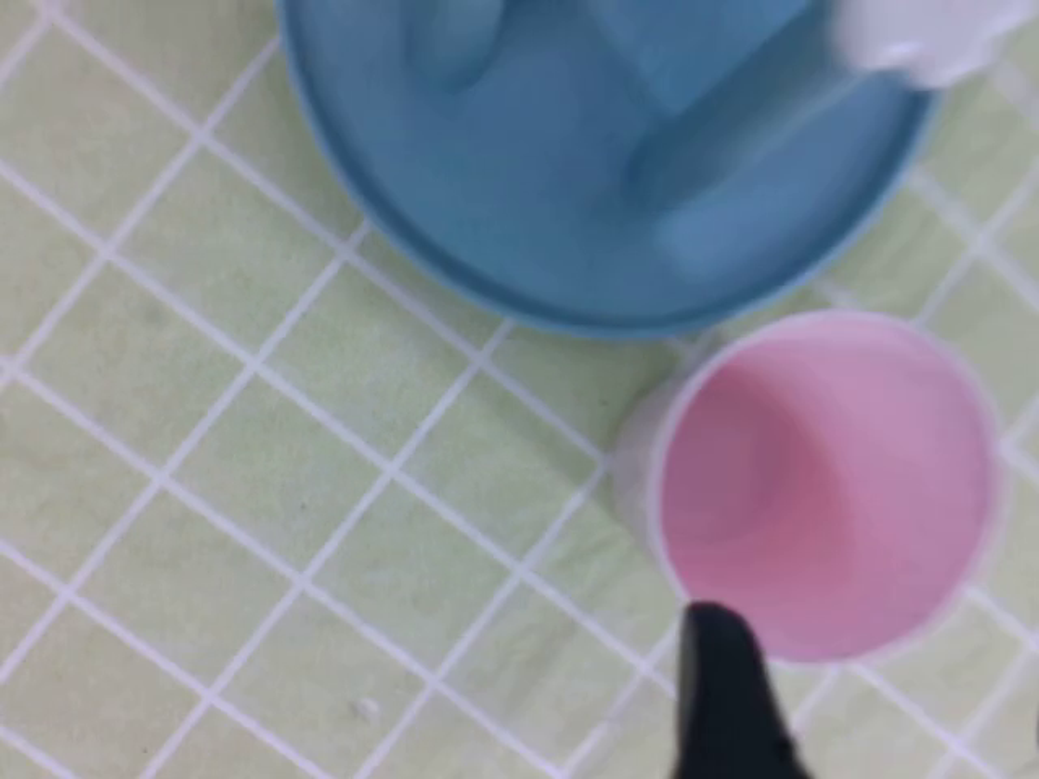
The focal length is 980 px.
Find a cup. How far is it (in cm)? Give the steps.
Position in the image: (830, 486)
Edges: (676, 587), (976, 385)
Apparent size = √((976 - 676)² + (587 - 385)²) = 362 px
Actual size ≈ 9.2 cm
Distance from the camera = focal length × actual size / apparent size = 980 × 9.2 / 362 = 24.9 cm
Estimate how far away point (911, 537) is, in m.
0.234
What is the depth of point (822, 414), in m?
0.265
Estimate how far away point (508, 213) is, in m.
0.279
